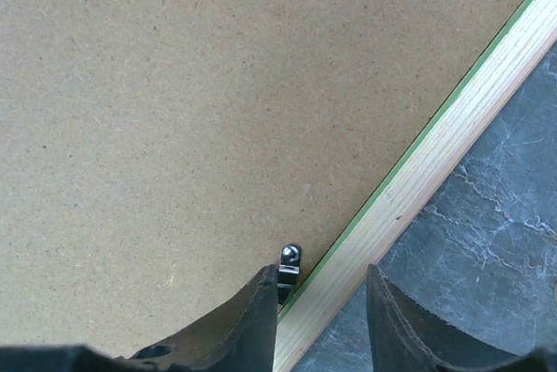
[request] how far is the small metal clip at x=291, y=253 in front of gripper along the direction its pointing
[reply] 0.009 metres
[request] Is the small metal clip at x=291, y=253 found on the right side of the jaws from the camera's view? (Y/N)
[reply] N
